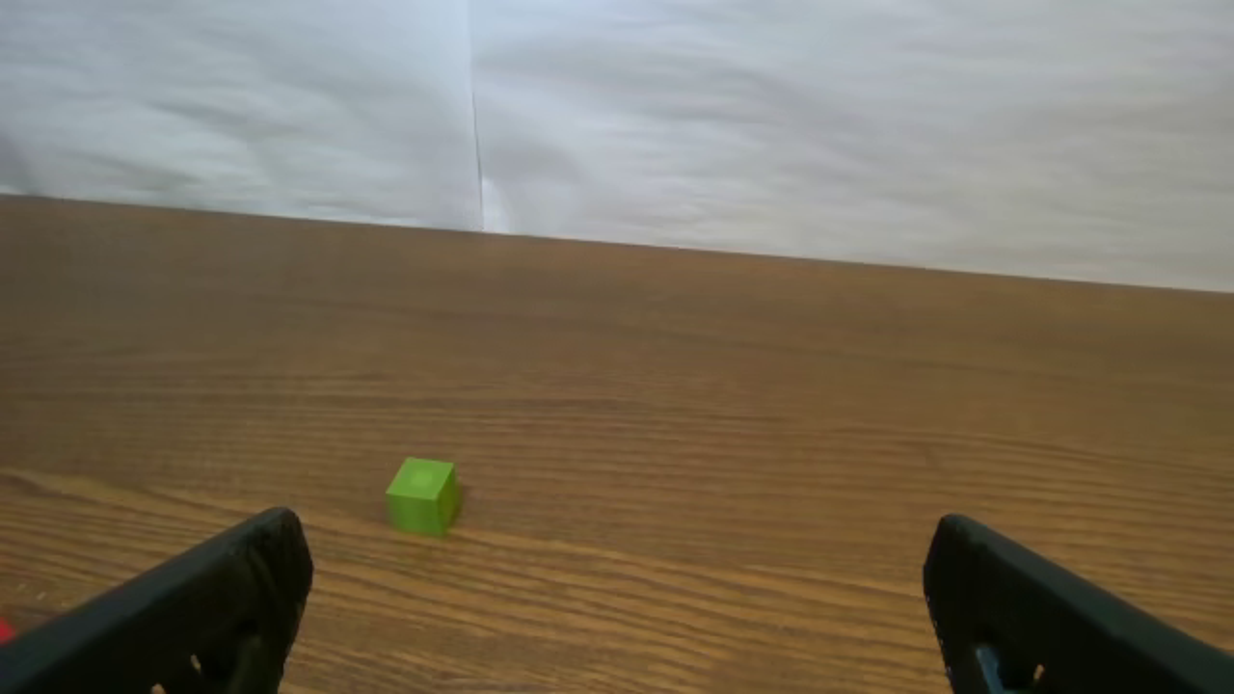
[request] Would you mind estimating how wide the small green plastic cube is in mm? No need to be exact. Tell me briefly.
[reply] It's about 34 mm across.
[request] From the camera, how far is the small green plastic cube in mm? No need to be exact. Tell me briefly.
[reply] Approximately 304 mm.
